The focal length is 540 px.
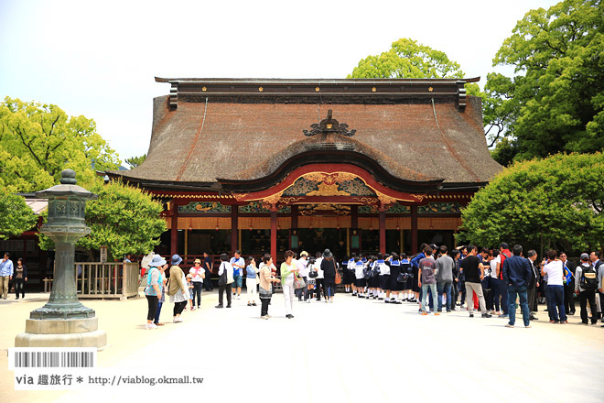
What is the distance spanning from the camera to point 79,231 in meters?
9.13

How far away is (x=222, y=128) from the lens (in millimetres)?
28281

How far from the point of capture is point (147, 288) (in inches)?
469

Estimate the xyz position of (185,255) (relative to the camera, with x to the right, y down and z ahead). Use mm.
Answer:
(-5394, 2475, 25047)

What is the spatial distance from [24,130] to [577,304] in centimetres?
3245

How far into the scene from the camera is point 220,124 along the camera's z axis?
28.7 meters

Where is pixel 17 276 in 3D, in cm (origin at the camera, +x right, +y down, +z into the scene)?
(-1096, 288, 2091)

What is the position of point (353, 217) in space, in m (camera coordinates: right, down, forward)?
(2.41, 0.74, 25.20)

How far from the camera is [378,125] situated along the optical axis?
94.4 feet

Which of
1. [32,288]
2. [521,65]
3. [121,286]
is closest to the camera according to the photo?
[121,286]

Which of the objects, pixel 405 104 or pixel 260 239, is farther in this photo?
pixel 405 104

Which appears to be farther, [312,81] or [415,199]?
[312,81]

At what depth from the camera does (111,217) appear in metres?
19.0

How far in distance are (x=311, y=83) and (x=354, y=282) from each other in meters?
13.4

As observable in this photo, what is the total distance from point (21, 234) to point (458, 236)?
18.2 m

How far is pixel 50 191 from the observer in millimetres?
9297

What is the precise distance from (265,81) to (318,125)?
9.66m

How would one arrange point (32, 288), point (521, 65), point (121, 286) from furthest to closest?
1. point (521, 65)
2. point (32, 288)
3. point (121, 286)

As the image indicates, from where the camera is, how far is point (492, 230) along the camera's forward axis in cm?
1903

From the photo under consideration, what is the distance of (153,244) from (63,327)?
38.6ft

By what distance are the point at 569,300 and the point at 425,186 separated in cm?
791

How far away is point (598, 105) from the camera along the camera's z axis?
991 inches

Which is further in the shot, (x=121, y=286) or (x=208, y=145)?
(x=208, y=145)
